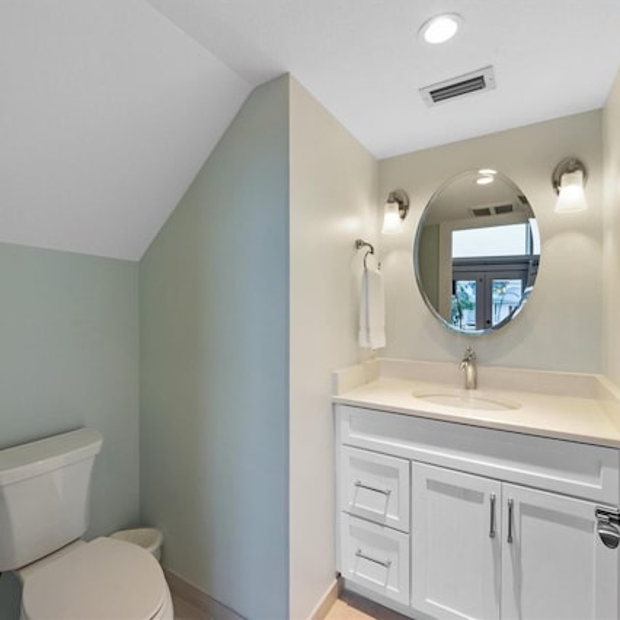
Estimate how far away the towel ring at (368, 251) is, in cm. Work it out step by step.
Edges: (354, 241), (381, 265)
Real span ~ 18.8 cm
Apparent span = sqrt((381 - 354)**2 + (265 - 241)**2) = 36 px
Focal length ~ 360 px
Distance = focal length * real span / apparent span = 360 * 18.8 / 36 = 188.0 cm
